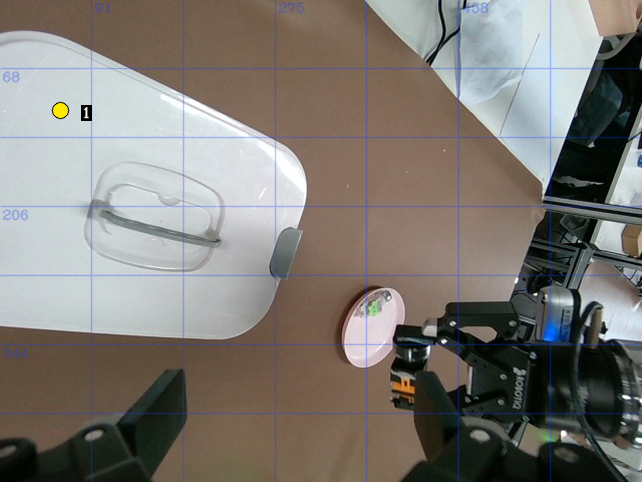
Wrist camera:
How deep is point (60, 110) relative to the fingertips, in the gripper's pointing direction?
15.3 cm
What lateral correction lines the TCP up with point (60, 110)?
19.8 cm to the left
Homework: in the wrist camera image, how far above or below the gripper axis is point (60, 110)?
15.5 cm up
